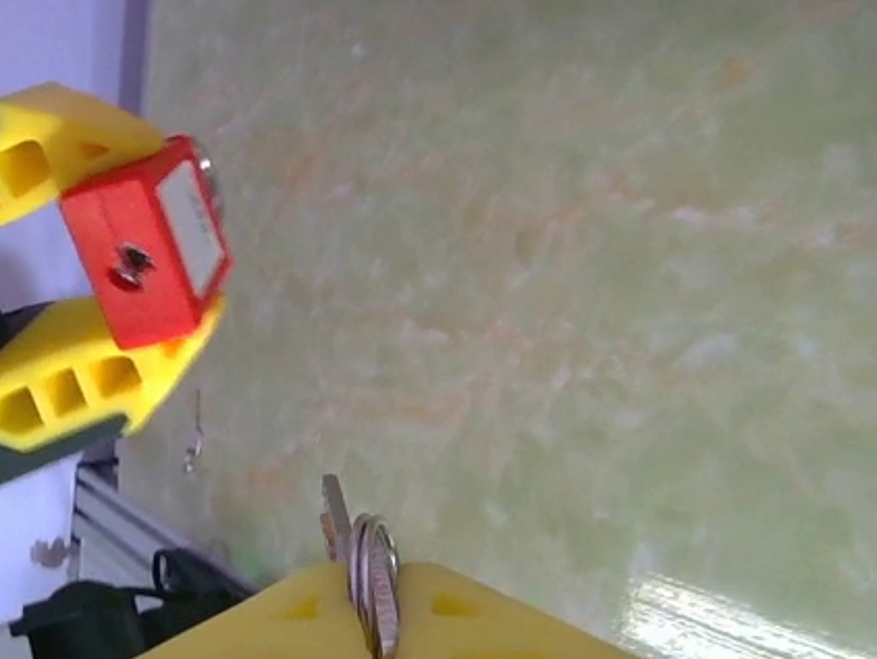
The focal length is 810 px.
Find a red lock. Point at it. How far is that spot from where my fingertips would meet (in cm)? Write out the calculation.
Where the fingertips would meet: at (380, 607), depth ≈ 9.3 cm
Red lock: at (144, 221), depth ≈ 17.2 cm
Forward = object depth - fingertip depth = 17.2 - 9.3 = 7.9 cm
Right of the fingertips ≈ -4.9 cm
Down from the fingertips ≈ -5.1 cm
Straight-line distance = √(forward² + right² + down²) = √(7.9² + (-4.9)² + (-5.1)²) = 10.6 cm
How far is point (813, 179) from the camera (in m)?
0.292
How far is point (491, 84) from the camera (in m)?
0.413
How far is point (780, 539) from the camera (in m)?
0.295
